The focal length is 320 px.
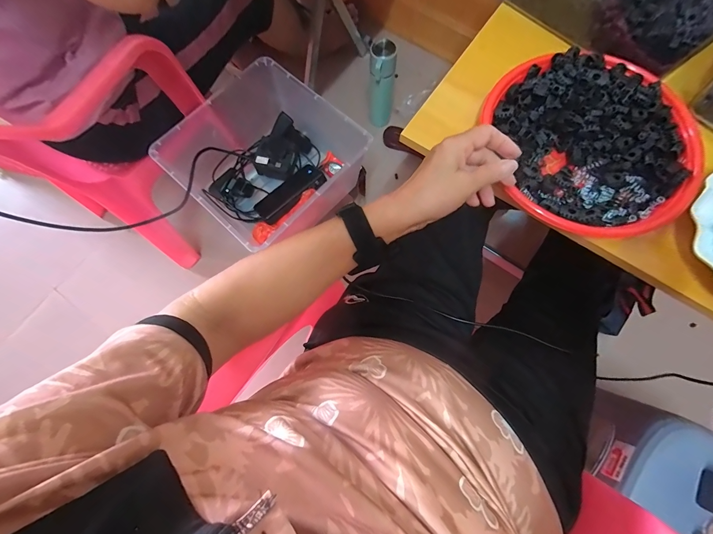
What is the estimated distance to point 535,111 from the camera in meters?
0.37

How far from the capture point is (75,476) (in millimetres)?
162

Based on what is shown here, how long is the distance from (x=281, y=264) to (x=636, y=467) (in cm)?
61.6

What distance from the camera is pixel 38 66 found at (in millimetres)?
443

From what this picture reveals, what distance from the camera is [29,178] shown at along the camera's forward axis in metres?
1.02

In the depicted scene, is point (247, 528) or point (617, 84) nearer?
point (247, 528)

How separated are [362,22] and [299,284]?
1295 millimetres

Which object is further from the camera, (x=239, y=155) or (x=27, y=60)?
(x=239, y=155)

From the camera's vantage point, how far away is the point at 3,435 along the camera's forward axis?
0.17 meters

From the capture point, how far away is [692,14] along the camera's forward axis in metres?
0.36

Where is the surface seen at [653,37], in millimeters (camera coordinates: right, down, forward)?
(339, -262, 361)

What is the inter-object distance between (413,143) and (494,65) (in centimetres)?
17.2

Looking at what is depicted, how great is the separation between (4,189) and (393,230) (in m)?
1.41

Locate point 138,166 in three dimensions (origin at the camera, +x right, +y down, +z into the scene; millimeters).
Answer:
(-434, -200, 629)

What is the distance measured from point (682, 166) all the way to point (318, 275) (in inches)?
16.71

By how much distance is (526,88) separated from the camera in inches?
14.92

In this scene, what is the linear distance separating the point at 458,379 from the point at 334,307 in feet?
0.63

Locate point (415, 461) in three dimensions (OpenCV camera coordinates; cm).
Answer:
(4.6, 15.0, 24.3)

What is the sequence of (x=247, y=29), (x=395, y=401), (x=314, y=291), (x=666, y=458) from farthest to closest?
(x=247, y=29)
(x=666, y=458)
(x=314, y=291)
(x=395, y=401)

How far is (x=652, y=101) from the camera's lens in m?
0.37

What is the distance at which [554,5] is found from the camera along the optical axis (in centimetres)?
41.3

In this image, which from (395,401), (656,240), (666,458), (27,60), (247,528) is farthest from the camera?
(666,458)

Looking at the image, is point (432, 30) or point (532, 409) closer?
point (532, 409)
